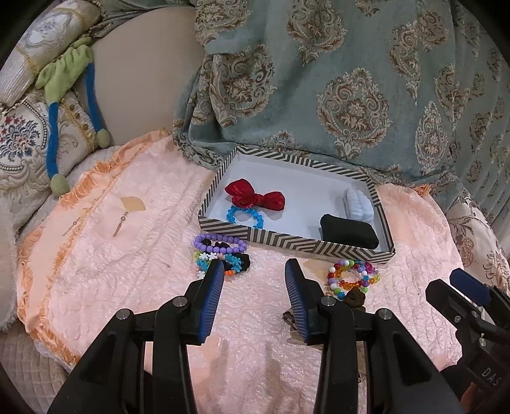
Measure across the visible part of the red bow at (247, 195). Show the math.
Real size: about 11.0 cm
Edge pixels: (225, 187), (283, 208)
Apparent size = sqrt((283 - 225)^2 + (208 - 187)^2) = 62 px
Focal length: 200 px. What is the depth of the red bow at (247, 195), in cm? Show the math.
Distance from the camera = focal length * real size / apparent size = 200 * 11.0 / 62 = 35.5 cm
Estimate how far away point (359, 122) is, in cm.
41.1
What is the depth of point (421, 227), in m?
0.359
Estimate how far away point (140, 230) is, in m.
0.294
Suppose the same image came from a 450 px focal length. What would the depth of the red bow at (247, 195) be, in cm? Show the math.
Distance from the camera = focal length * real size / apparent size = 450 * 11.0 / 62 = 79.8 cm
